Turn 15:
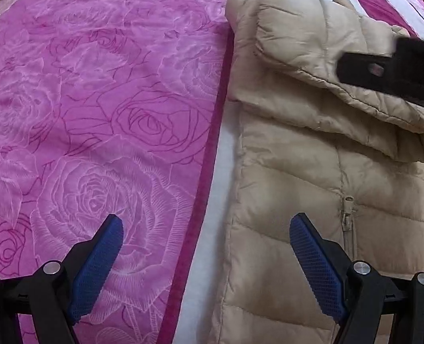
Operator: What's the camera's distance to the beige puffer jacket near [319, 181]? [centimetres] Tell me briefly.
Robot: The camera is 16.4 cm from the beige puffer jacket near [319, 181].
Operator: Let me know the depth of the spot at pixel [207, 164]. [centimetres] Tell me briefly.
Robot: It's 17.7 cm away.
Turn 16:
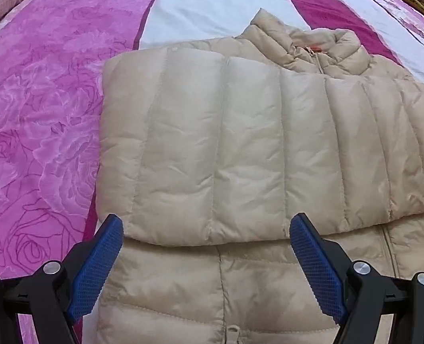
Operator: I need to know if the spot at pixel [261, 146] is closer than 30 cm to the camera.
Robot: Yes.
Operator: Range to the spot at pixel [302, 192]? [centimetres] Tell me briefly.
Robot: Roughly 16.2 cm from the viewpoint.
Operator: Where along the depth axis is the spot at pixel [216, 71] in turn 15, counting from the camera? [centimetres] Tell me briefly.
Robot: Estimated at 22.8 cm.
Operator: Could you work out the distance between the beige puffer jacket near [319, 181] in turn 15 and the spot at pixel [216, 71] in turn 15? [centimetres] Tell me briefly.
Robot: roughly 14.3 cm
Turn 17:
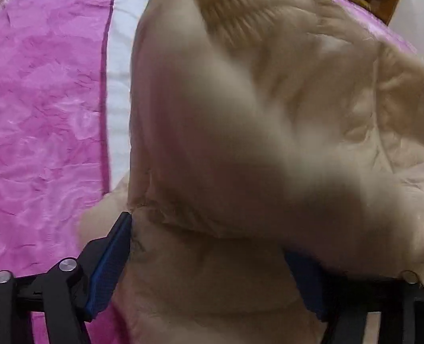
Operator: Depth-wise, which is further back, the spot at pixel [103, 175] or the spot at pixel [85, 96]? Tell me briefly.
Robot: The spot at pixel [85, 96] is more distant.
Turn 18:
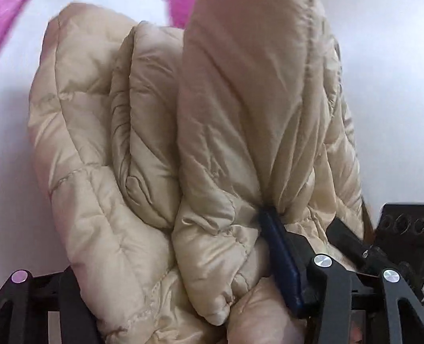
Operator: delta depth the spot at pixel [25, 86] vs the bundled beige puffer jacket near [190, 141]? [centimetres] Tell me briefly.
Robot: Estimated 7.6 cm.
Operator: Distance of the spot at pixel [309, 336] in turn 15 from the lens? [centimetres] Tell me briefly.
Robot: Roughly 11.4 cm.
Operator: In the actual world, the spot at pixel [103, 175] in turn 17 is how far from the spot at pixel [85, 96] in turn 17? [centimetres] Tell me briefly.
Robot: Somewhere around 11.7 cm.
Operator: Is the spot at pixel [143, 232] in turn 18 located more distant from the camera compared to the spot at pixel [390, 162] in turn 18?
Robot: No.
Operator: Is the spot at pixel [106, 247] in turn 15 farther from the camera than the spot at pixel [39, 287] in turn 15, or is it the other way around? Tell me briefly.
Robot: The spot at pixel [106, 247] in turn 15 sits farther back.
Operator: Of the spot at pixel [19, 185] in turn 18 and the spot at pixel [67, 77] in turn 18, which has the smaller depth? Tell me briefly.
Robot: The spot at pixel [67, 77] in turn 18 is in front.
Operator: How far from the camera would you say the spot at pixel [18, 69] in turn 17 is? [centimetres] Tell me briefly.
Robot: The depth is 26.4 cm.
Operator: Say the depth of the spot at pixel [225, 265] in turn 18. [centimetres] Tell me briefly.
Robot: Its depth is about 9.1 cm.
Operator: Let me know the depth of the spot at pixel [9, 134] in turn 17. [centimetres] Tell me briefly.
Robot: It's about 20.6 cm away.
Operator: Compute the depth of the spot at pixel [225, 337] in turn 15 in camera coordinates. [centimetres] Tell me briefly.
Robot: It's roughly 10.3 cm from the lens.
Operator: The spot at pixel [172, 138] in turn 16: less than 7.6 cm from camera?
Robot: No.
